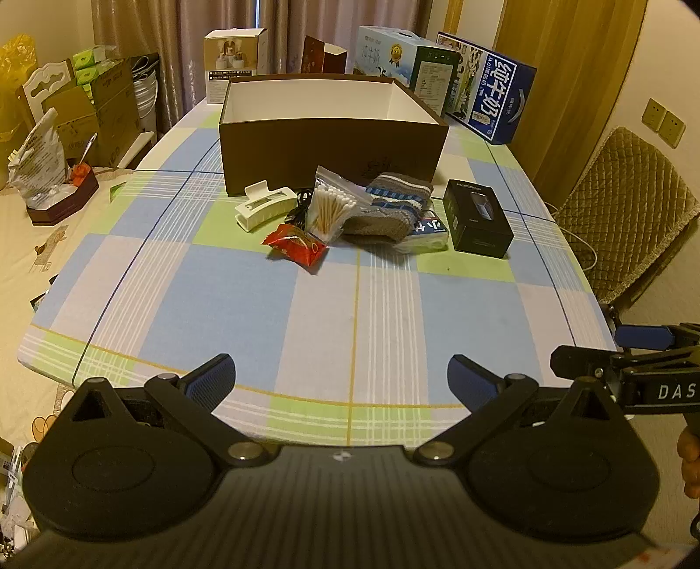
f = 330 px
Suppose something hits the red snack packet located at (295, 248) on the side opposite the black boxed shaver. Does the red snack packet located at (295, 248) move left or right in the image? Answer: right
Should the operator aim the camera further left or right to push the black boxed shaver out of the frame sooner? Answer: left
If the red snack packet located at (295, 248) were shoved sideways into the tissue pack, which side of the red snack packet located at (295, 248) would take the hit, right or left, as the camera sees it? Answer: right
